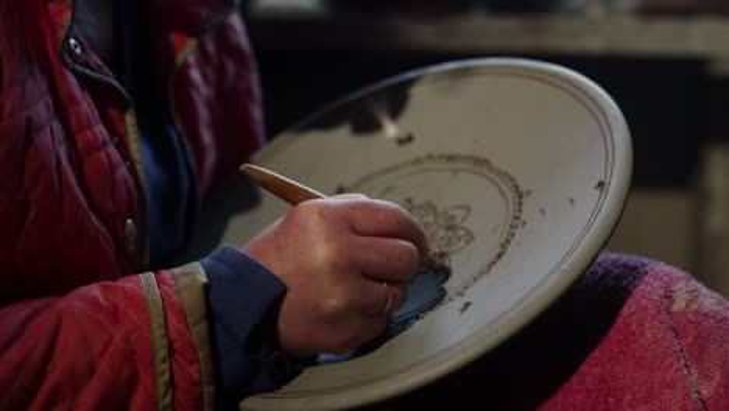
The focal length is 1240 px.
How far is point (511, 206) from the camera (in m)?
0.806
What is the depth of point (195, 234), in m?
0.894
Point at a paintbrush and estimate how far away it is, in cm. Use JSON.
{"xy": [295, 192], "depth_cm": 75.3}
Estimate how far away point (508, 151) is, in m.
0.844
